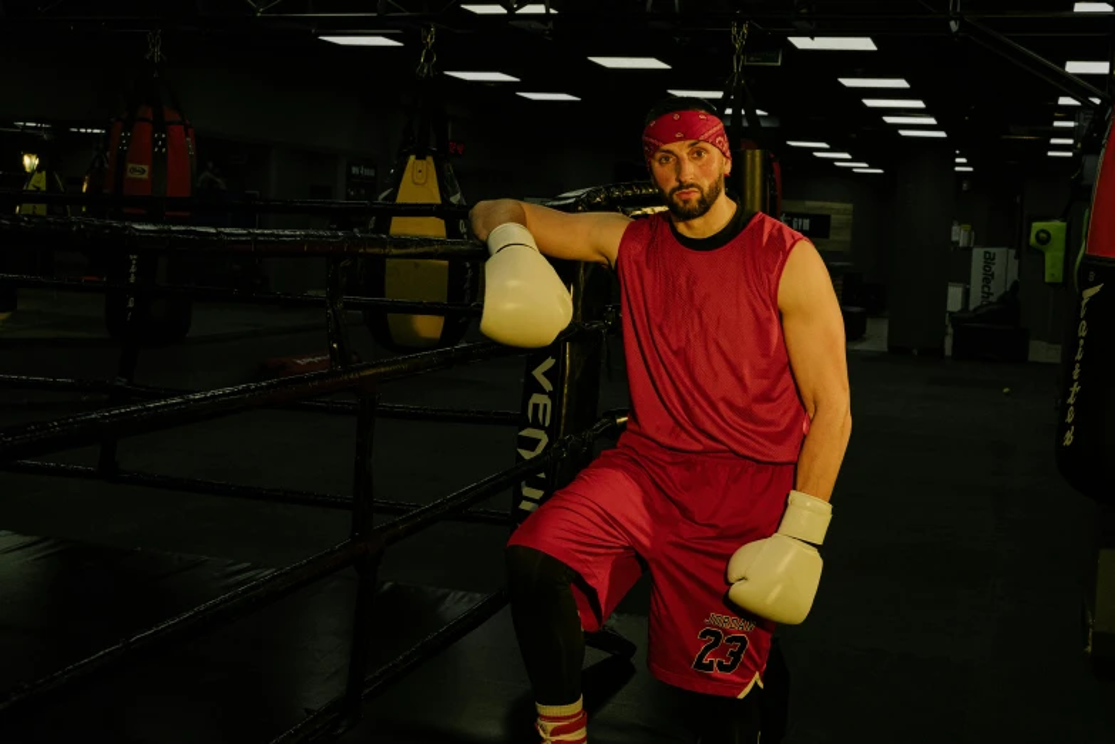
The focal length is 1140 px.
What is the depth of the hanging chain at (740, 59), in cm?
460.5
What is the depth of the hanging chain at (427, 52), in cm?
493.0
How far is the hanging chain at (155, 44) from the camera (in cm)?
558.2
